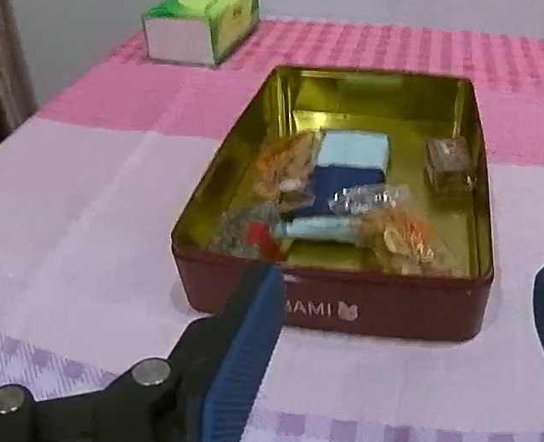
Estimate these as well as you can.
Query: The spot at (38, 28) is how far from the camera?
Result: 856 millimetres.
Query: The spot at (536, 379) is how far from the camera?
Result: 249 millimetres.
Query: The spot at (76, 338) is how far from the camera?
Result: 302 millimetres.
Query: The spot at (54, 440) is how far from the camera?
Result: 76 millimetres.
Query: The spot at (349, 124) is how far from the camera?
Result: 455 millimetres.
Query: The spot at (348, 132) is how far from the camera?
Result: 414 millimetres.
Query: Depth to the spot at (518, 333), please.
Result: 273 millimetres.
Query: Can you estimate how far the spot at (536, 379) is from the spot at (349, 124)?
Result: 280 millimetres.
